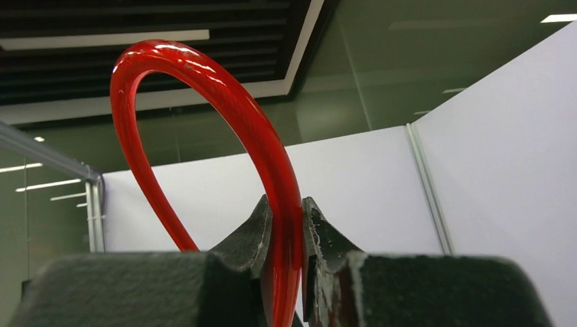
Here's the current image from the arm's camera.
Measured in 3D, the distance from the spot at pixel (211, 214) to the spot at pixel (359, 197) is 1.5 ft.
The actual distance between the spot at pixel (13, 194) and the spot at pixel (15, 205) is close to 0.3 ft.
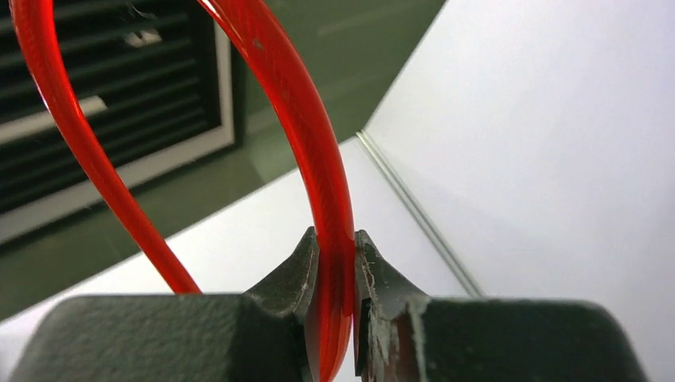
Measured in 3D, the distance from the spot at pixel (211, 241) to the spot at pixel (617, 259) is 2.8 ft.
The actual distance between the spot at pixel (229, 174) and the spot at pixel (31, 244) is close to 3.8 ft.
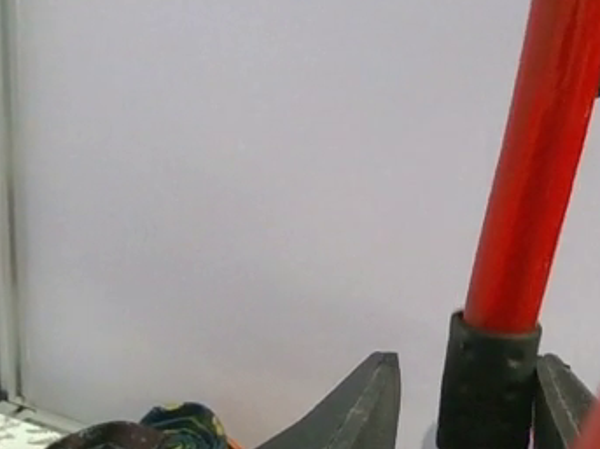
Measured in 3D, the distance from the spot at pixel (18, 44) to the spot at pixel (104, 334) is 1.0 ft.
The actual distance between the spot at pixel (390, 121) and the spot at pixel (233, 386) is close to 1.1 ft.
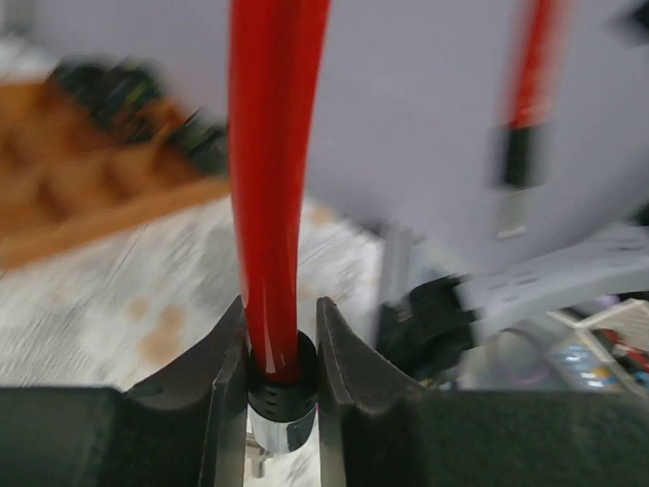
Measured in 3D, the distance from the spot at pixel (355, 110) to the spot at pixel (535, 270) is 1.3 ft.
The actual distance between the spot at pixel (576, 197) and the spot at pixel (126, 27) is close to 2.6 ft.
